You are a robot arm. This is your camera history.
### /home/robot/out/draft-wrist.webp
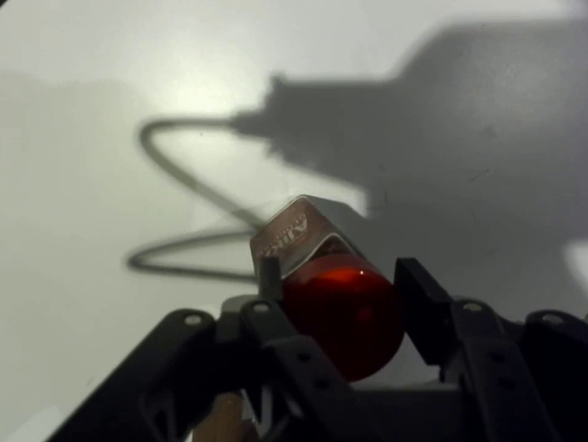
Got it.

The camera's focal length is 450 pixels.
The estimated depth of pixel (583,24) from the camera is 24.2 cm.
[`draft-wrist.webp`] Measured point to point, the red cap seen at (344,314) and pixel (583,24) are 20.4 cm apart.
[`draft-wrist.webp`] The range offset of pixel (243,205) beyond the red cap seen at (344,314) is 10.2 cm.
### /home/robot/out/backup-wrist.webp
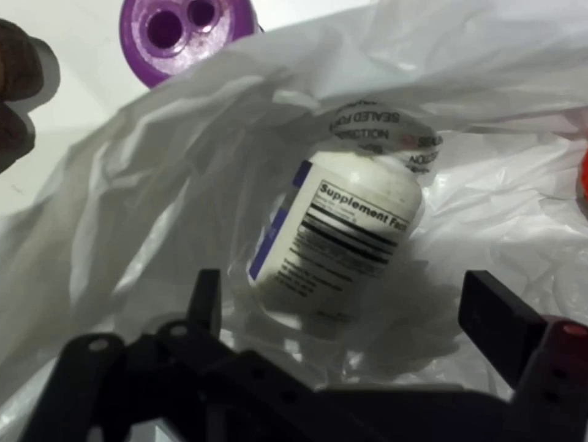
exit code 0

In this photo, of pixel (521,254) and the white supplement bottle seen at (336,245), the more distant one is pixel (521,254).
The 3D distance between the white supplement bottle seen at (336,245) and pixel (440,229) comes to 5.9 cm.
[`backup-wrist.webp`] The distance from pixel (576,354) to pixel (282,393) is 7.1 cm.
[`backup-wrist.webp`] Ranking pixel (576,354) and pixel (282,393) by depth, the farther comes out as pixel (576,354).
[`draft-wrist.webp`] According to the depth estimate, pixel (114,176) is 24.9 cm from the camera.
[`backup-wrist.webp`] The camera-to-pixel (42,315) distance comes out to 11.2 cm.
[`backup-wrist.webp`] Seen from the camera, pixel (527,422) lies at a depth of 7.9 cm.
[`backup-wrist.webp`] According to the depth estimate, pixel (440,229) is 19.0 cm from the camera.
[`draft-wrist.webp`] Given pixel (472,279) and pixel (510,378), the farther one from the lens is pixel (472,279).
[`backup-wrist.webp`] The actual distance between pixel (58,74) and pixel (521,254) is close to 21.9 cm.
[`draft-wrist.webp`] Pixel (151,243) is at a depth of 25.9 cm.
